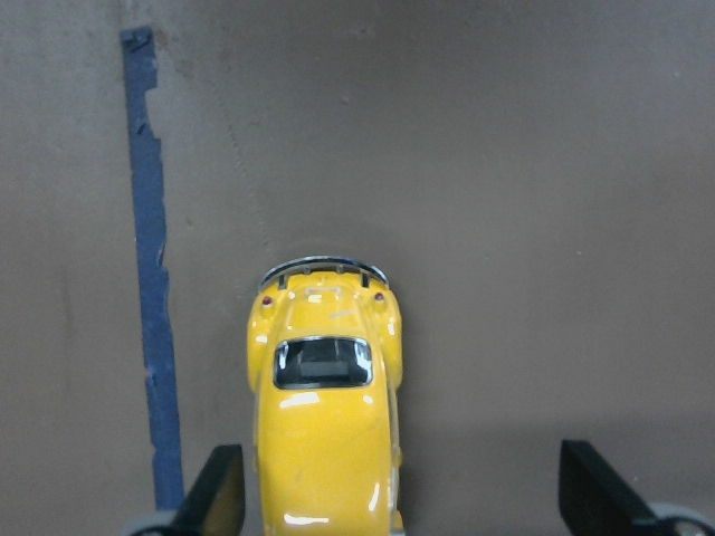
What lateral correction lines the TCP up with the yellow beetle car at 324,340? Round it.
2 centimeters to the left.
